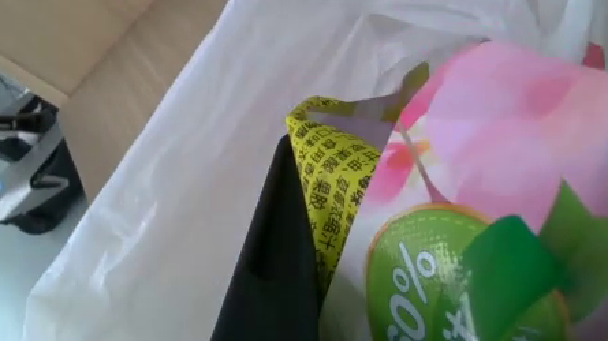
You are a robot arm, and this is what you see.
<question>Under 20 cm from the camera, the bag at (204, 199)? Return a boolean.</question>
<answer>false</answer>
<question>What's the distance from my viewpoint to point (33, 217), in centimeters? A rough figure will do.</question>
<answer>158 cm</answer>
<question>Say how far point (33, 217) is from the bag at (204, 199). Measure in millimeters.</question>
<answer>1624 mm</answer>
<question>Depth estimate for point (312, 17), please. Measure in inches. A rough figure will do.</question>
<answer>9 in</answer>
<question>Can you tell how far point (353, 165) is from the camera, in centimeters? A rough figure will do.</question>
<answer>9 cm</answer>
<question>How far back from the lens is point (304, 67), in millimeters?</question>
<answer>253 mm</answer>
